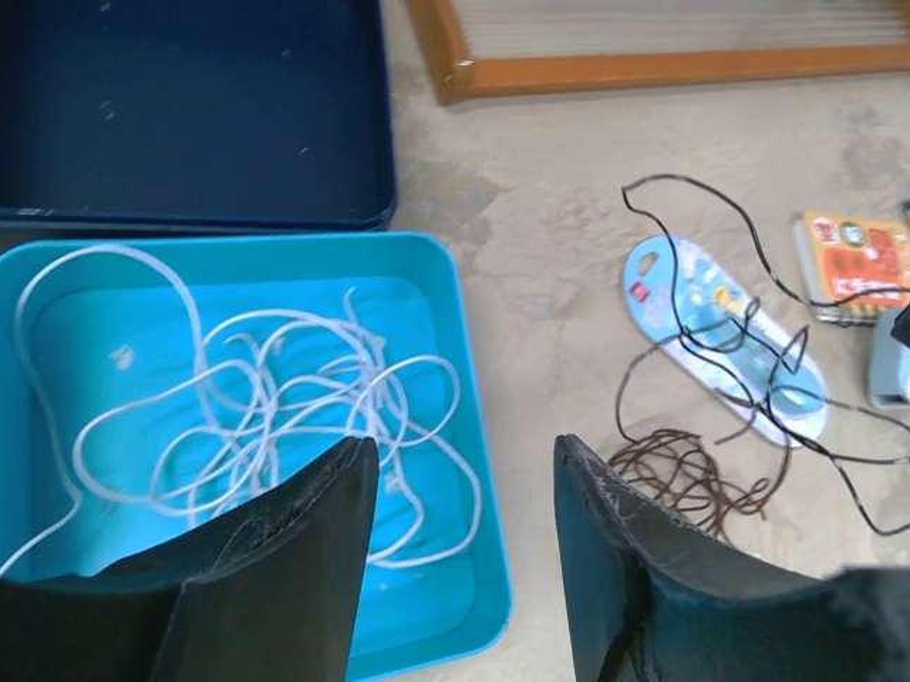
- To keep clear of the correction-tape pack near [710, 297], which way should the gripper head, right or left, from the camera's view?
= left
- In which direction, right or left, would the light blue tray near [103, 309] travel across the frame if it were brought toward the middle?
= right
- Does a leftward nudge carry the light blue tray near [103, 309] toward the centre or away from the centre of the image?
= away from the centre
